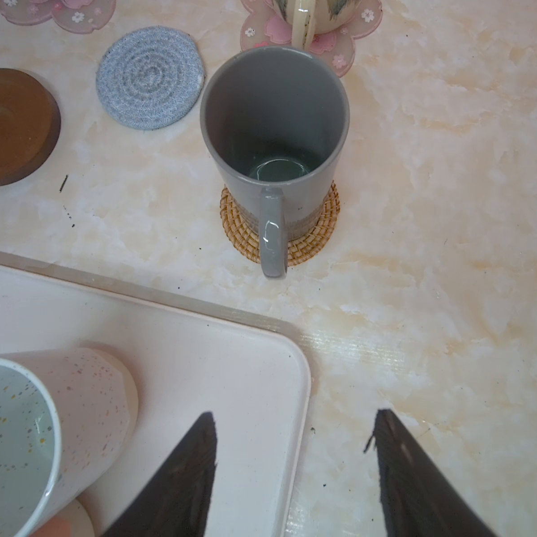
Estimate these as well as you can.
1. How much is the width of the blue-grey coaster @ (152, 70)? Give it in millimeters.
104
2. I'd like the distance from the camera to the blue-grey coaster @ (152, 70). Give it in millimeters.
297
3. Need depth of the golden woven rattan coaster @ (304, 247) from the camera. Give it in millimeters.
266
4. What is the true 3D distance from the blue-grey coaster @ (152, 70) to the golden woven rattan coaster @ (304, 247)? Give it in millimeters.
224
